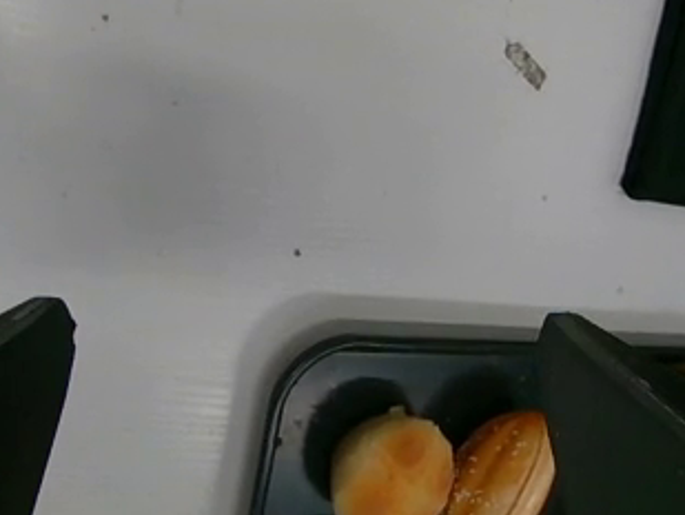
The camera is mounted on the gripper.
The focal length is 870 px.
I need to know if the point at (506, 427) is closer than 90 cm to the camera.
Yep.
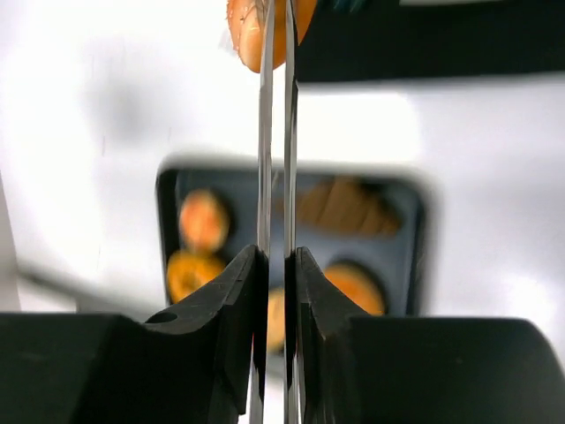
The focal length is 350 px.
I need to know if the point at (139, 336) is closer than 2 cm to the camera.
Nope.
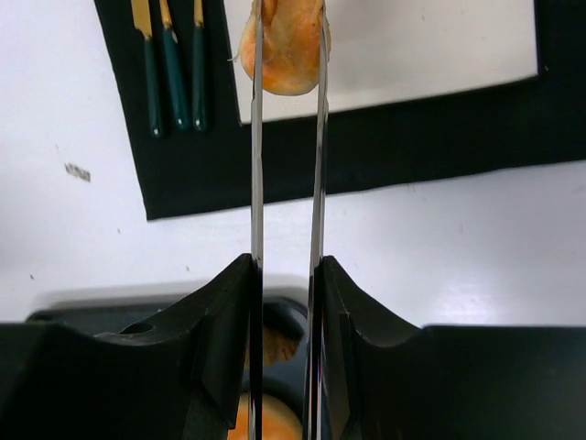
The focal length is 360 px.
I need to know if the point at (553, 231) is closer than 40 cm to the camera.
Yep.
